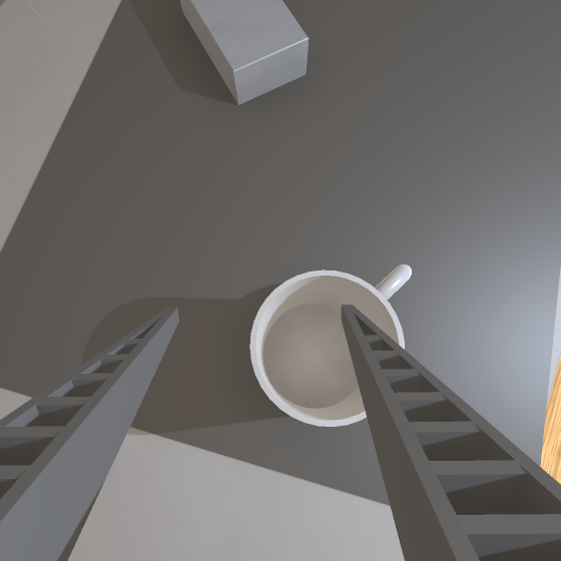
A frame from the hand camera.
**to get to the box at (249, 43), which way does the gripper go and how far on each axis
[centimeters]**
1.8 cm to the left, 13.2 cm up and 22.4 cm forward

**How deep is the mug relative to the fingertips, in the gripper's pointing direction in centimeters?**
12.1 cm

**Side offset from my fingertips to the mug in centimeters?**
3.5 cm to the right

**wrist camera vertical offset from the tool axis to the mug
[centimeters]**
8.0 cm down

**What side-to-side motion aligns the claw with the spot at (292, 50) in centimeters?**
1.5 cm to the right

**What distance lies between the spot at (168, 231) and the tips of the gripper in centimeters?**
19.3 cm

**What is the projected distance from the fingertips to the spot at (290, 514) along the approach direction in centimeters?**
6.1 cm

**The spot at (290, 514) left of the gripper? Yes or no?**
no

